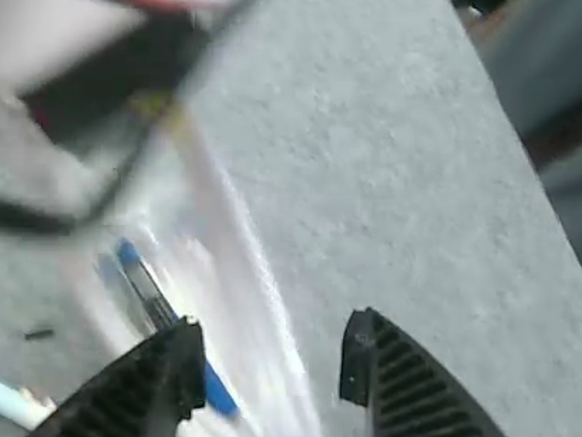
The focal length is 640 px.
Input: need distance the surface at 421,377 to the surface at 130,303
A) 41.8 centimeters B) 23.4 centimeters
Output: B
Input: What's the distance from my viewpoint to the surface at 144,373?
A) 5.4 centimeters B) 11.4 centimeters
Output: B
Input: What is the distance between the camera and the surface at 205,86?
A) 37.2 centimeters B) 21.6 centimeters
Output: A
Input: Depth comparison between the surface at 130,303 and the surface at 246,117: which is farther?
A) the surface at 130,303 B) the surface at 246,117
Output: B
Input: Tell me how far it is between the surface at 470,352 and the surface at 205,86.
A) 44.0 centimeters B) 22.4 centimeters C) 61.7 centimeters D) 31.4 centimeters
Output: B
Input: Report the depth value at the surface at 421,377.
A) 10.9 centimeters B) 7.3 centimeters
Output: A
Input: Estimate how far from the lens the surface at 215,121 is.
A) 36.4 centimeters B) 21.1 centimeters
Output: A
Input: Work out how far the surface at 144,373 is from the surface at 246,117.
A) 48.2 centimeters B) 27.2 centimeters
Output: B
